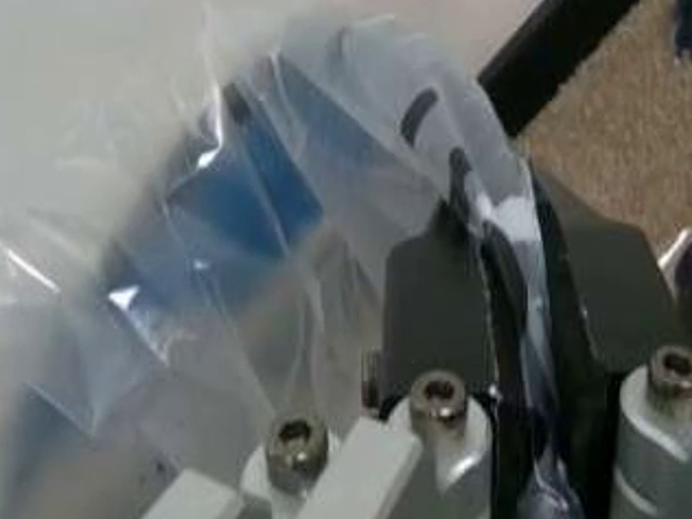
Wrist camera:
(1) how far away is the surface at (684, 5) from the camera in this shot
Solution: 41.6 cm from the camera.
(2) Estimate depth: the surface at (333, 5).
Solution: Estimated at 43.8 cm.
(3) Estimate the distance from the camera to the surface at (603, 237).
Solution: Around 11.4 cm.
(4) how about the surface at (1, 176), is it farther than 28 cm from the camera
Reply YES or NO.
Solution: YES.
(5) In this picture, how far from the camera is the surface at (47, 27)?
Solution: The camera is 42.6 cm from the surface at (47, 27).
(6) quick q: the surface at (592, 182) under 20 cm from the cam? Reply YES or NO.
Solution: NO.
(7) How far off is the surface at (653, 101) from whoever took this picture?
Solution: 41.8 cm.
